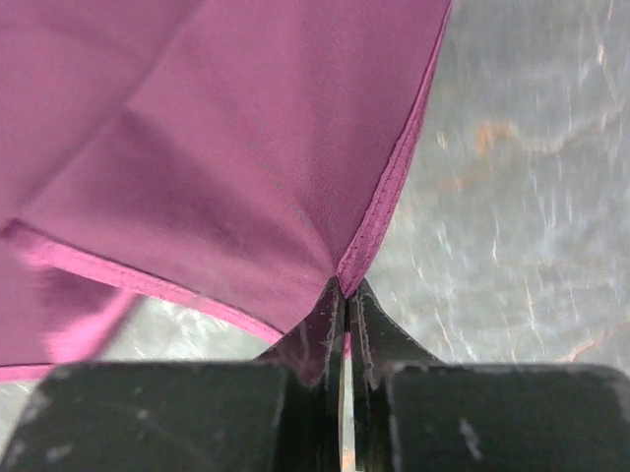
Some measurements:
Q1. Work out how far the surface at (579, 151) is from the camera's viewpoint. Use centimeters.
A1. approx. 18.1 cm

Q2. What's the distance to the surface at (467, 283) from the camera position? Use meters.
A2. approx. 0.204 m

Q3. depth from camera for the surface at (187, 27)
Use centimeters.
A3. approx. 16.4 cm

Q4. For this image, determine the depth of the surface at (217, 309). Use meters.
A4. approx. 0.208 m

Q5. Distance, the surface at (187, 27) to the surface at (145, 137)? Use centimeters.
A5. approx. 4.6 cm

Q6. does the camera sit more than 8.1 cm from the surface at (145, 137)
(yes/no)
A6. yes

